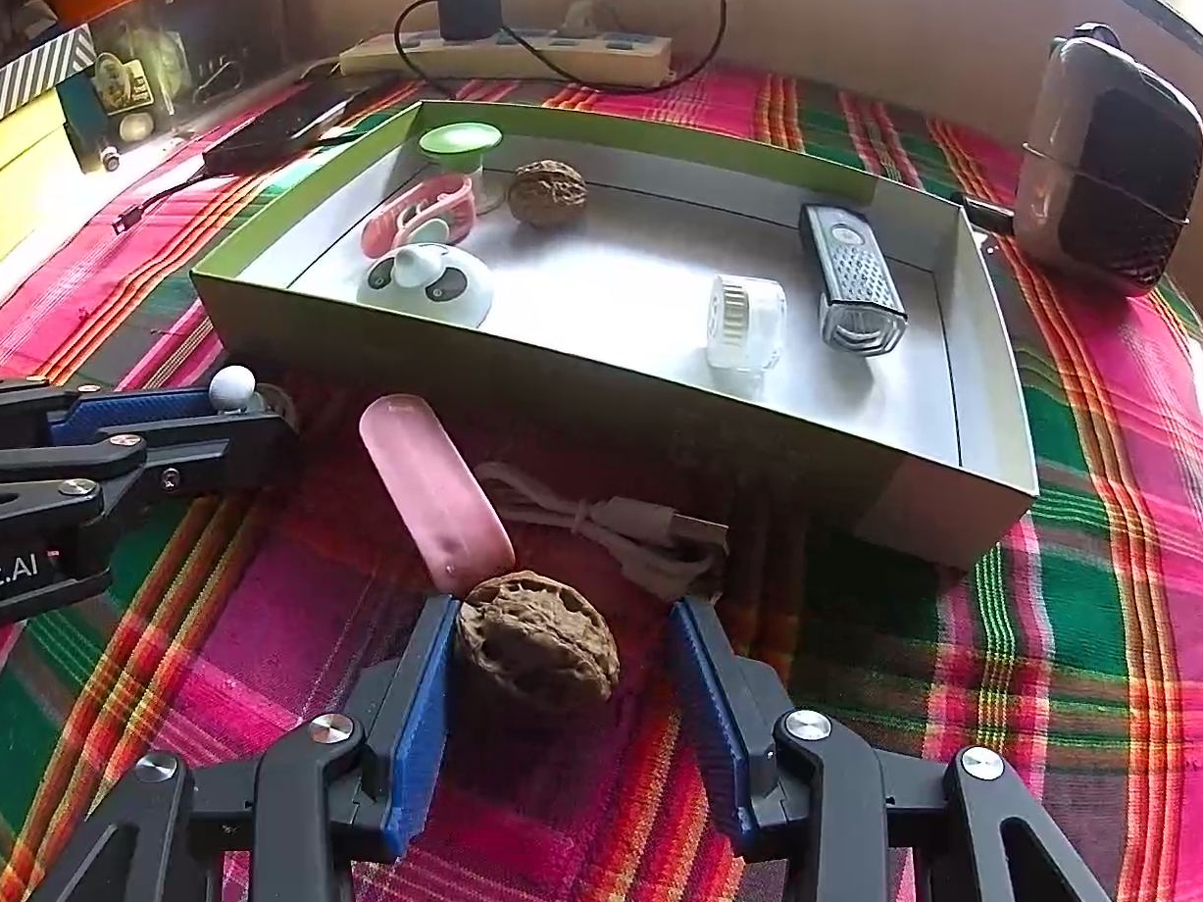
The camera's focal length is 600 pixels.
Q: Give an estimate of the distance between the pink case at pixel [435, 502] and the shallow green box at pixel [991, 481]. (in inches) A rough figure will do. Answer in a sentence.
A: The 3D distance between the pink case and the shallow green box comes to 5 inches.
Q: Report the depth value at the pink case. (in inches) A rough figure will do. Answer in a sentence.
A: The estimated depth of the pink case from the camera is 5 inches.
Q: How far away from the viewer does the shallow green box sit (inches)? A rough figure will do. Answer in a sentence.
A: The depth at the shallow green box is 4 inches.
